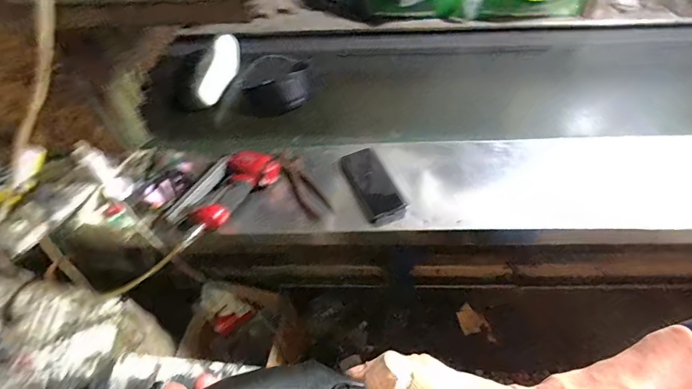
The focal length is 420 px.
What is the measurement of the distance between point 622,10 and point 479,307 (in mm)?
1066

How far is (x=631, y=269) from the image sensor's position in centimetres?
135.8

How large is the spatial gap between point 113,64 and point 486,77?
0.953 meters

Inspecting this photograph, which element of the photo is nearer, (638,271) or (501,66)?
(501,66)

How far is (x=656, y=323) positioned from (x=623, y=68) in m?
0.886

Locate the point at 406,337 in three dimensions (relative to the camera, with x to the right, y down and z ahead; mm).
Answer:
(229, 526, 1569)

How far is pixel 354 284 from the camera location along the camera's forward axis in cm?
154.8

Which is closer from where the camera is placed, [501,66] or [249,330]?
[501,66]

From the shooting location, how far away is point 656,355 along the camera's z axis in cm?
35.0

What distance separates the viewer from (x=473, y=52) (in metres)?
1.185

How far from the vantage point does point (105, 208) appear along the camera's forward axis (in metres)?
0.860

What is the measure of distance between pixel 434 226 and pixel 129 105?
709mm

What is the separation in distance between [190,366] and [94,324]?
33.1 cm

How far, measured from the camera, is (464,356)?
4.990 ft

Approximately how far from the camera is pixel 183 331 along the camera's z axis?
4.284 feet

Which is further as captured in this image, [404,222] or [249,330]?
[249,330]

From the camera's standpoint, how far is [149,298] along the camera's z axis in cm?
125.7

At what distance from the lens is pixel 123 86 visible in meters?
0.945

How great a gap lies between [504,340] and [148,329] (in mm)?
1178

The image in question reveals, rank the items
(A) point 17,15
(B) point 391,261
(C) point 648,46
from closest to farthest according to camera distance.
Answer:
(A) point 17,15
(C) point 648,46
(B) point 391,261

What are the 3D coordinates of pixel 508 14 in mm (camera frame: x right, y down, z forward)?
(459, -504, 1149)

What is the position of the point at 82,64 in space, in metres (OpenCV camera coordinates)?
(-0.505, -0.253, 0.844)

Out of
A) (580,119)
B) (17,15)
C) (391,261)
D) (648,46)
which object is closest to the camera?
(17,15)
